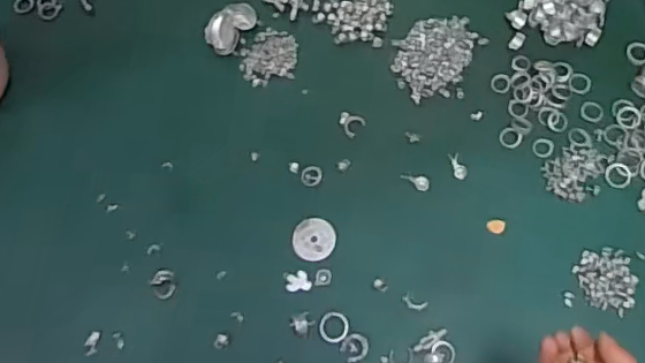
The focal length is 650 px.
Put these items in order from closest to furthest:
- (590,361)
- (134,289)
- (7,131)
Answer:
1. (590,361)
2. (134,289)
3. (7,131)

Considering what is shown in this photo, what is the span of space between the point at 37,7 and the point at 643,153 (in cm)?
72.6

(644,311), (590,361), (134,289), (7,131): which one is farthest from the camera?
(7,131)

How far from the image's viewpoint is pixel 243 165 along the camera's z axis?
70.8 cm

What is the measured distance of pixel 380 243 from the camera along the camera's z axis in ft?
2.156

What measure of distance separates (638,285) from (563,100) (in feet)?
0.651

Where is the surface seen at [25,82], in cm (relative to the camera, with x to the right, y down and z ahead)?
(-34.8, -12.1, 78.9)

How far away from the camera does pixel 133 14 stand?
0.784 metres

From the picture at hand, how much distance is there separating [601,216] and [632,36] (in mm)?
215

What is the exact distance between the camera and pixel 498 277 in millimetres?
632

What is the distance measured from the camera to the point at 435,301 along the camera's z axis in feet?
2.071

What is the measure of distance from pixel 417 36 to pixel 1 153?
1.568ft

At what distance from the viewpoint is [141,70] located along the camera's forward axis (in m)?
0.766

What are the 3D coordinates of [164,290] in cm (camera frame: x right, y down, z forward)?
(-15.2, 10.3, 67.1)

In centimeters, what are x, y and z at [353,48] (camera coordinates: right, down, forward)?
(3.7, -15.4, 73.5)

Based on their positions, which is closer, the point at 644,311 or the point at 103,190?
the point at 644,311

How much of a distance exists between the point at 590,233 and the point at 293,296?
0.975ft

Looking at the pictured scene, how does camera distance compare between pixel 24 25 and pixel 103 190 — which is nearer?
pixel 103 190

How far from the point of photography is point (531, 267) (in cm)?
63.1

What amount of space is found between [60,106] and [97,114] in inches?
1.85

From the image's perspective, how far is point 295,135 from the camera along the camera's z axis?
70.9 cm

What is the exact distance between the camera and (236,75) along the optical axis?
746 millimetres

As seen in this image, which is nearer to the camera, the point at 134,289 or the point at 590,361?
the point at 590,361
